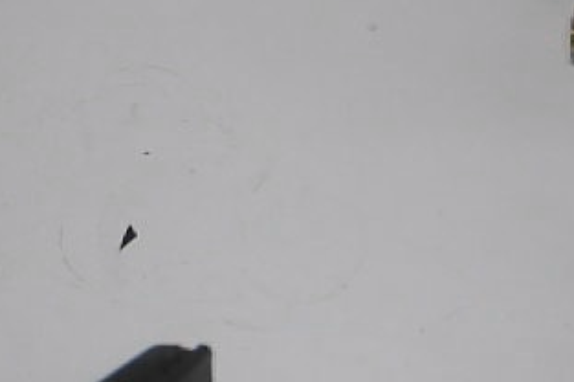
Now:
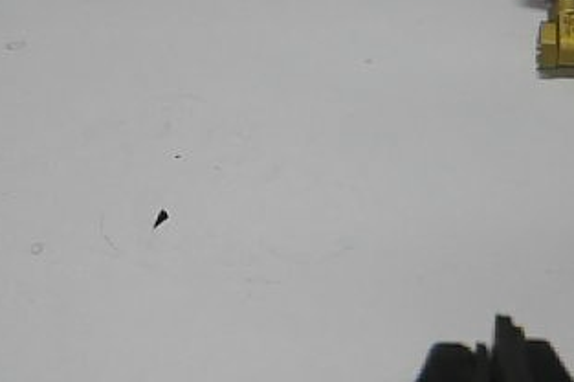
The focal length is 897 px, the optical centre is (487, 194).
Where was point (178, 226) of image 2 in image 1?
[148, 249]
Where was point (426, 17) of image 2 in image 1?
out of view
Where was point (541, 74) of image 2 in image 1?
out of view
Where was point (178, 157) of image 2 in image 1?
[148, 152]
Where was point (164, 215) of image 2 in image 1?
[131, 233]
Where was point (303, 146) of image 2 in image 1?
[294, 144]
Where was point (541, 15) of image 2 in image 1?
out of view
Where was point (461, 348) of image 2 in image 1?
on the gripper
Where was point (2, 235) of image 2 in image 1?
out of view
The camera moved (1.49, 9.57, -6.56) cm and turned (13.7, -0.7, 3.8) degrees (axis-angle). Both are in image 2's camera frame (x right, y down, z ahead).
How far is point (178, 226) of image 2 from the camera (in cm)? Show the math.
Match in image 1: (148, 249)
Lens distortion: small
Corrected for the turn = (148, 249) rotated by (-13.7, 0.7, -3.8) degrees = (157, 494)
Shift in y = 494 - 226 = 268 px
Pixels from centre = 494 - 194 = 300 px
Depth = (focal length × move down - pixels from centre × move ahead) / shift = (897 × 9.57 - 300 × (-6.56)) / 268 = (8584.29 - (-1968)) / 268 = 10552.29 / 268 = 39.4 cm
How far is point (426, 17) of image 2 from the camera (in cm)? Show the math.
Match in image 1: out of view, so can't triangulate
Depth by eye ≈ 49.5 cm
